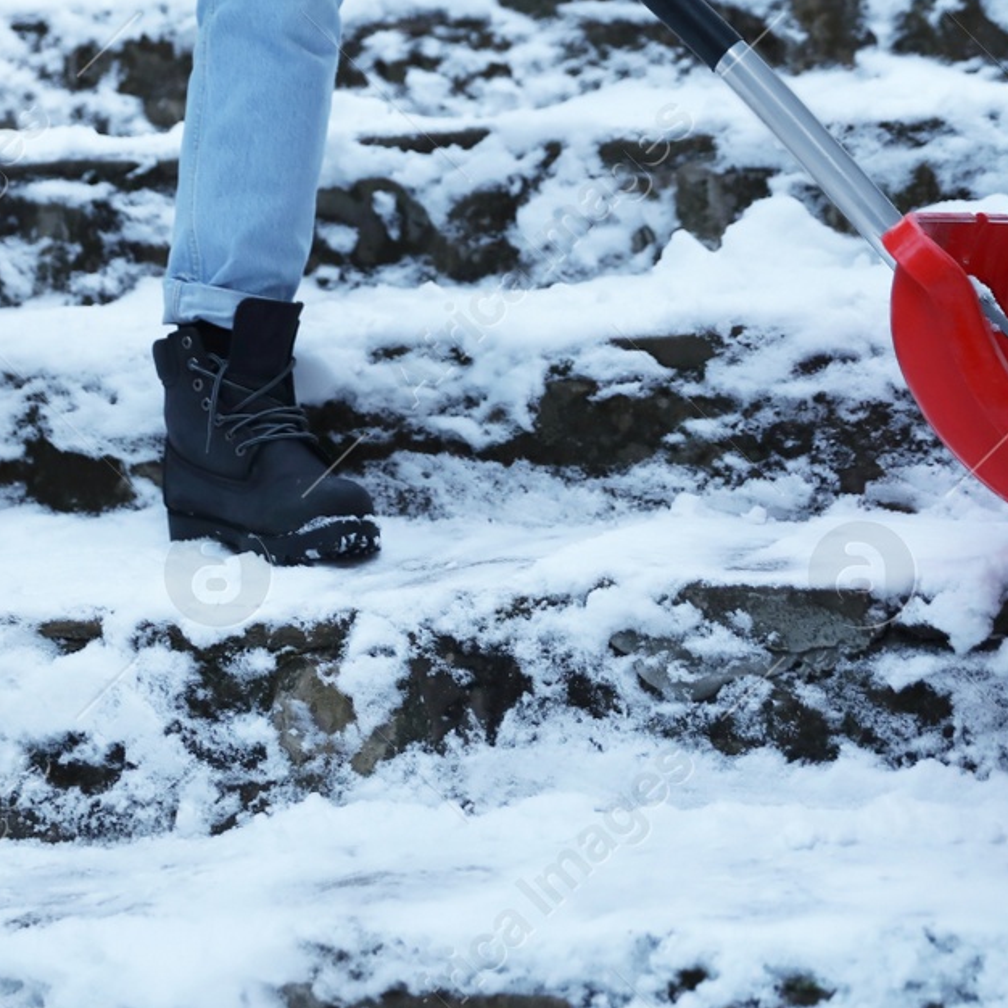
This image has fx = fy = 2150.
**Give your best guess for how wide the black leather boot seen at [253, 446] is. Use m. Number only.**
0.12

